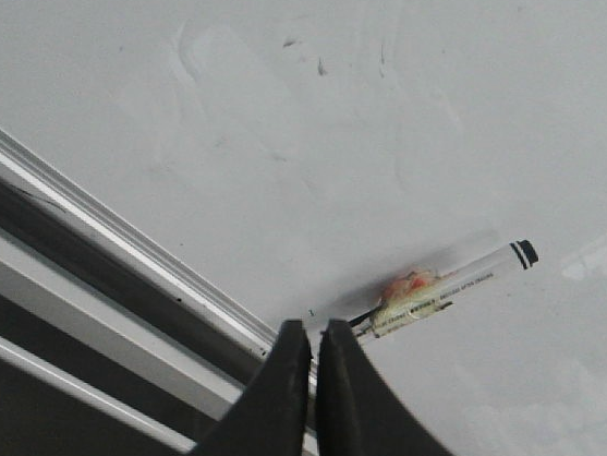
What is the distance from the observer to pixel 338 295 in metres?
0.304

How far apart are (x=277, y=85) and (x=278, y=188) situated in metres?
0.051

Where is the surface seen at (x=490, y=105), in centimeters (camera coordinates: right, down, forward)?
(8.7, -5.7, 24.5)

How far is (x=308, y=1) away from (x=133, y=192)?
4.62 inches

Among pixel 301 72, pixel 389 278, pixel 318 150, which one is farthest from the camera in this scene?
pixel 389 278

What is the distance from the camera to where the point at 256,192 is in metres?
0.260

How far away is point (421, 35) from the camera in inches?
8.81

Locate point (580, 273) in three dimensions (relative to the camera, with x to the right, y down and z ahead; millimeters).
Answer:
(161, 26, 312)

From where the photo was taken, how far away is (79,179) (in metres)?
0.247

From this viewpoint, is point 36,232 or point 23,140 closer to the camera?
point 23,140

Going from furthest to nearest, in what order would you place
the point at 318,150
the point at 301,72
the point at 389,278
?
the point at 389,278 > the point at 318,150 > the point at 301,72

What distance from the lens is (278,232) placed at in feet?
0.901

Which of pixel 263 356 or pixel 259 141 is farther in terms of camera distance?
pixel 263 356

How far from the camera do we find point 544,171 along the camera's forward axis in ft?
0.883

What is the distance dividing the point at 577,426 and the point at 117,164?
1.211 ft

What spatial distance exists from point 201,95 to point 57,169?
0.074 m

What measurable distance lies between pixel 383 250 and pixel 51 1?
7.43 inches

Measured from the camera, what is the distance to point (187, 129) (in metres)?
0.238

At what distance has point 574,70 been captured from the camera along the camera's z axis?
9.42 inches

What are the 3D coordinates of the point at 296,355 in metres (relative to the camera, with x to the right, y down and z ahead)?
(-0.001, 0.022, 0.095)

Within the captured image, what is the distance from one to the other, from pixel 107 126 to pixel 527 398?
1.056ft

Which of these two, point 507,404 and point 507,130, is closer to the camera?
point 507,130

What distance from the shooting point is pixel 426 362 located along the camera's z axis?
345mm
